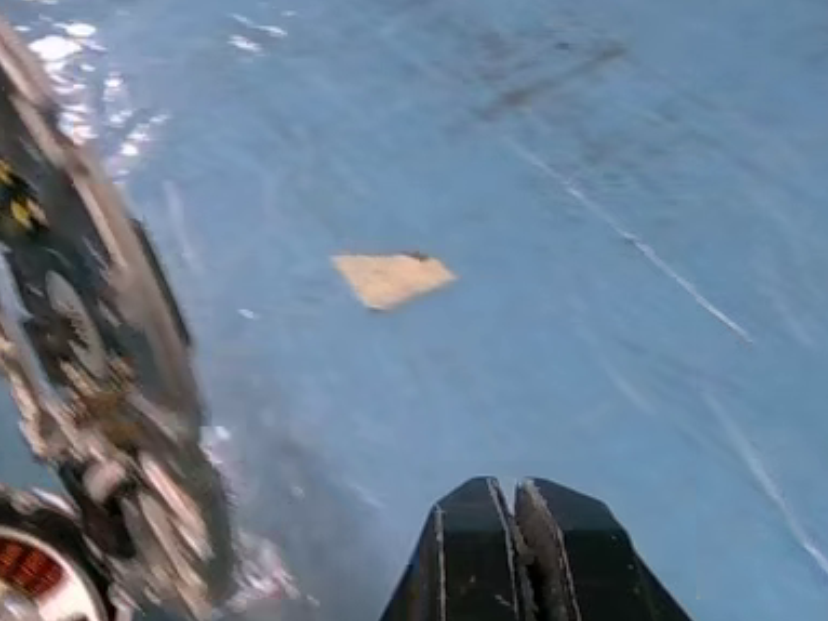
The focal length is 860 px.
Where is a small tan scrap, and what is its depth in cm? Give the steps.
Position in the image: (392, 280)
Endpoints: (345, 282), (455, 279)
Apparent size = √((455 - 345)² + (282 - 279)²) = 110 px
True size ≈ 3.0 cm
Distance from the camera = focal length · true size / apparent size = 860 · 3.0 / 110 = 23.5 cm
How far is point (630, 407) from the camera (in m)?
0.195
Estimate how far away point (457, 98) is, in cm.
28.2
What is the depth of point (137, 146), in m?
0.297
